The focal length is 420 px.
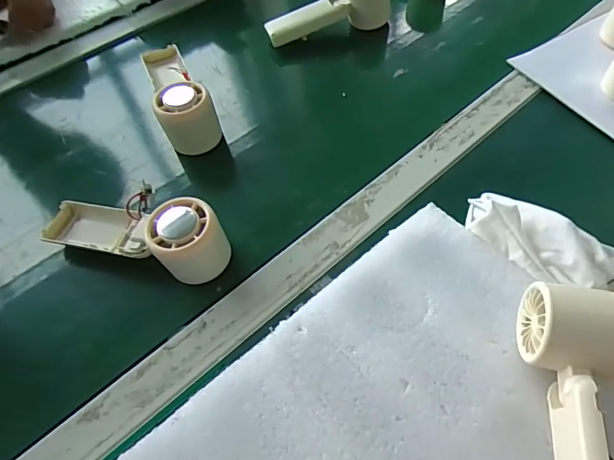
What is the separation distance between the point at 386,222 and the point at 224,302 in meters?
0.158

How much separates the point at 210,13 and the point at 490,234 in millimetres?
622

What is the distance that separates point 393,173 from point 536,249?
0.492 feet

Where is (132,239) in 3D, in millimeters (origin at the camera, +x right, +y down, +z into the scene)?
(-145, 8, 362)

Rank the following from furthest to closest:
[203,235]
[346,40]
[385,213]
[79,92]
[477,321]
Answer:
[79,92]
[346,40]
[385,213]
[203,235]
[477,321]

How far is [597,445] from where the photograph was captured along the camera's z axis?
0.679ft

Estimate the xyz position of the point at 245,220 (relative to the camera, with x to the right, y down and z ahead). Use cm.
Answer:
(-5.7, -0.9, 39.9)

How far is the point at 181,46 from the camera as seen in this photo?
27.30 inches

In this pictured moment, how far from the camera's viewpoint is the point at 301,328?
0.301 m

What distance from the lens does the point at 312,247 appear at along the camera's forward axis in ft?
1.209

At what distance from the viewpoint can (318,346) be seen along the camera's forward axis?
291 millimetres

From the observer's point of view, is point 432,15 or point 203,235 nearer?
point 203,235

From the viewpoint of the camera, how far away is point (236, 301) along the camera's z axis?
0.352 meters

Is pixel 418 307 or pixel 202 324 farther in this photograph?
pixel 202 324

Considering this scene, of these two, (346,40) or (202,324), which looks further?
(346,40)

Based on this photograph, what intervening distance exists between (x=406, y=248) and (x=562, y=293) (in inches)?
4.64

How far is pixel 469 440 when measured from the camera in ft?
0.821

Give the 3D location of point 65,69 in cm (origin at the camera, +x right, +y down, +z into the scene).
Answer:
(-34.5, -23.1, 63.0)

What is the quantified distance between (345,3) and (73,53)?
0.375 meters

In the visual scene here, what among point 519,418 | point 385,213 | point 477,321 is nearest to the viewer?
point 519,418

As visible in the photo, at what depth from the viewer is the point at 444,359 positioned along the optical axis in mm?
281

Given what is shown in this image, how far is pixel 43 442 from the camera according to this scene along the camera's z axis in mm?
306

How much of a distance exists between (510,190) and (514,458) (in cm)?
23.7
